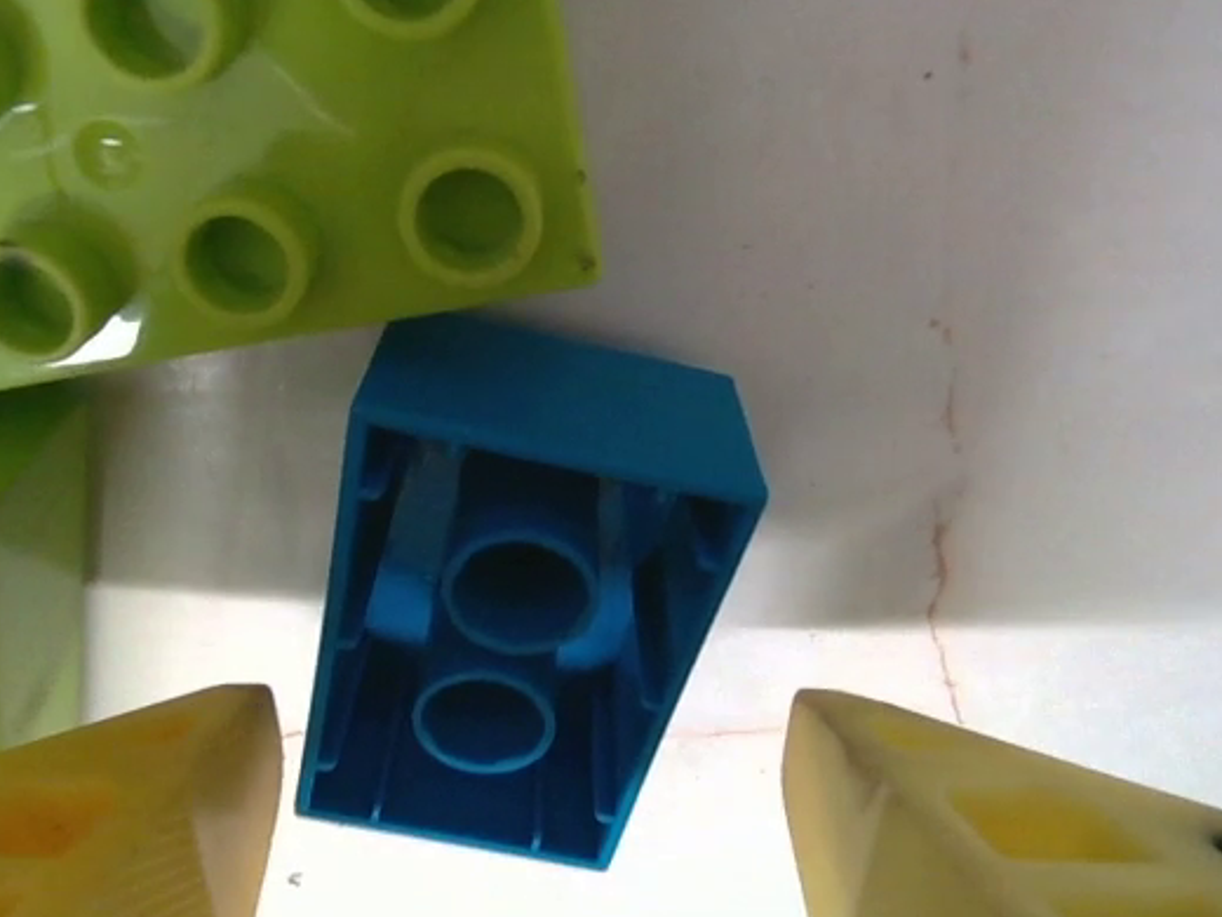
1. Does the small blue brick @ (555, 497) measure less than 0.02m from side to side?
no
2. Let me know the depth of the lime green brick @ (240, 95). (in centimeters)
It's roughly 5.8cm from the lens.
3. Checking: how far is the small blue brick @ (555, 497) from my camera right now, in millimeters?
Looks like 76mm.
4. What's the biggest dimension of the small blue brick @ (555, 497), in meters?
It's about 0.050m long.
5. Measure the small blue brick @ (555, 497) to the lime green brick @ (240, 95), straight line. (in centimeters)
Roughly 3.9cm.
